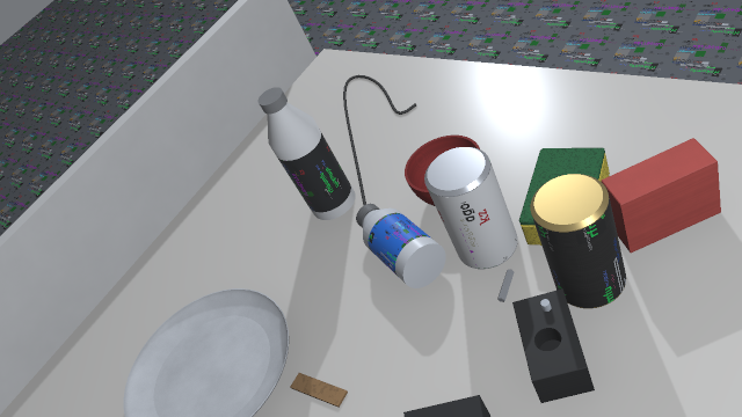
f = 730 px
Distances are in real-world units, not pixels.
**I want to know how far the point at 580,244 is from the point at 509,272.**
About 13.3 cm.

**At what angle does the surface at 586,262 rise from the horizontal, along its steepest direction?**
About 90°.

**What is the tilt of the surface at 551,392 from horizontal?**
About 90°.

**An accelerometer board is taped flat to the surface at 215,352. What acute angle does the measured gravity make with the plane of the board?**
About 90°.

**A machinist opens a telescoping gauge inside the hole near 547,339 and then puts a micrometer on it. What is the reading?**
About 2.4 cm.

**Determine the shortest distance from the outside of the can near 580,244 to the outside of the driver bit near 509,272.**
About 4.4 cm.

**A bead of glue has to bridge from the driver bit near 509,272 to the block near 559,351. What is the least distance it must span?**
About 3.2 cm.

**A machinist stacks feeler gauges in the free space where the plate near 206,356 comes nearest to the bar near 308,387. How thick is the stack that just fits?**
About 1.4 cm.

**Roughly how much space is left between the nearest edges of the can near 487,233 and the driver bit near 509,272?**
About 1.1 cm.

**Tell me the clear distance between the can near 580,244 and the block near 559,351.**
About 0.5 cm.

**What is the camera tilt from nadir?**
About 49°.

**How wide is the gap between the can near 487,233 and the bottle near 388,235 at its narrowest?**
About 1.1 cm.

